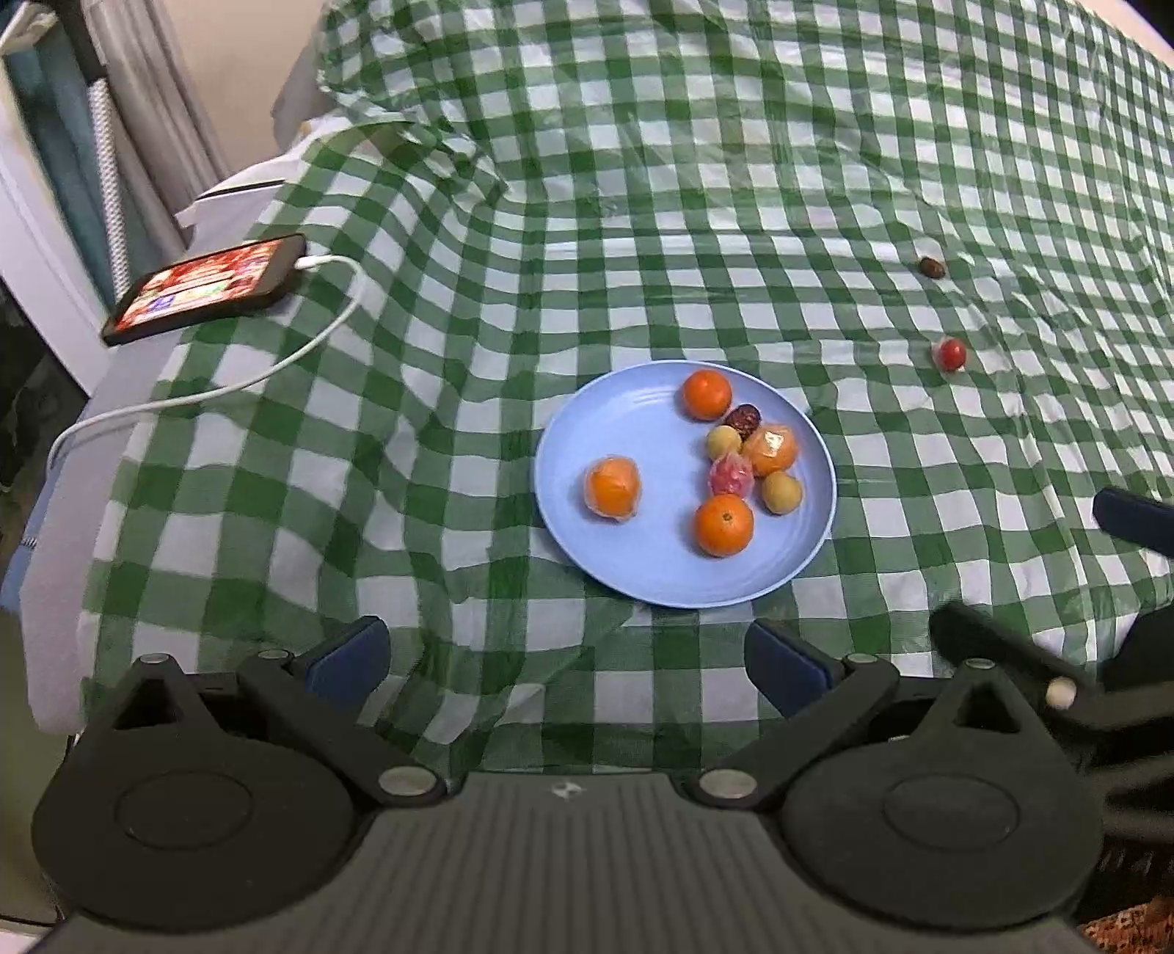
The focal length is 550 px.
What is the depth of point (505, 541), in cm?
34.2
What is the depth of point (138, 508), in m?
0.202
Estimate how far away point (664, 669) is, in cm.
29.5
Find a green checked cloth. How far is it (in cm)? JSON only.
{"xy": [564, 194], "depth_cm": 57.2}
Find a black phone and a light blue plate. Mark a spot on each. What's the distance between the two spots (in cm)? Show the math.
Black phone: at (242, 279), depth ≈ 28.4 cm
Light blue plate: at (629, 412), depth ≈ 39.7 cm
Offset across the image ≈ 26.4 cm
Depth offset = 39.7 − 28.4 = 11.3 cm
Total distance = √(offset across the image² + depth offset²) = √(26.4² + 11.3²) = 28.7 cm
